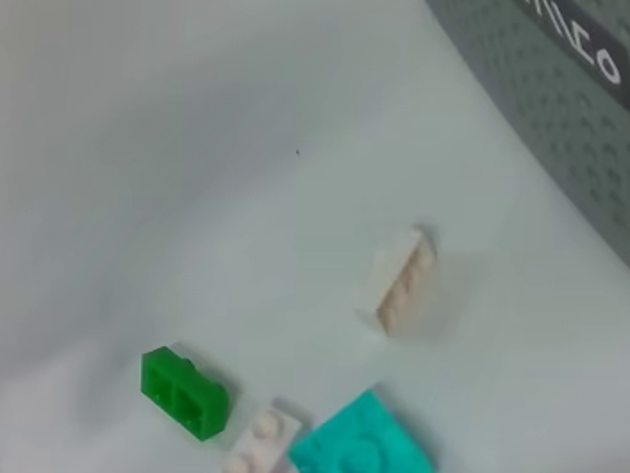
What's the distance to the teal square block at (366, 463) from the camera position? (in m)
0.309 m
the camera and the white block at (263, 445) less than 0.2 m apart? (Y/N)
N
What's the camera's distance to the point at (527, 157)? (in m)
0.357 m
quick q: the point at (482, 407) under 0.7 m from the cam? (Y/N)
Y
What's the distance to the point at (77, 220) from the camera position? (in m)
0.411 m
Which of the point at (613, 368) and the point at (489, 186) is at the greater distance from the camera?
The point at (489, 186)
